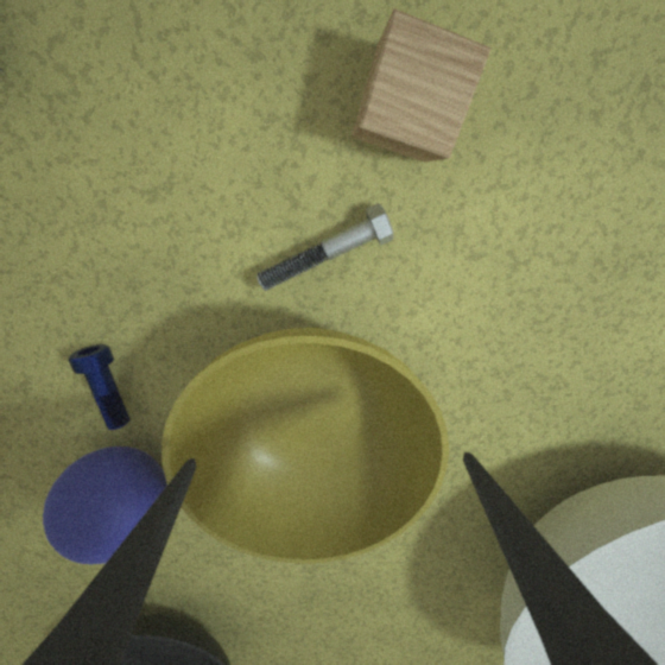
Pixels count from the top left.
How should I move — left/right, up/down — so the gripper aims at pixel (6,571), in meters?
left: 0.222 m, down: 0.151 m

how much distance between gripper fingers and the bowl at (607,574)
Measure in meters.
0.276 m

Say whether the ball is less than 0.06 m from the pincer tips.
no

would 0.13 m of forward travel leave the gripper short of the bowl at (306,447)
no

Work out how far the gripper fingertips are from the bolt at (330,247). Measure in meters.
0.090 m

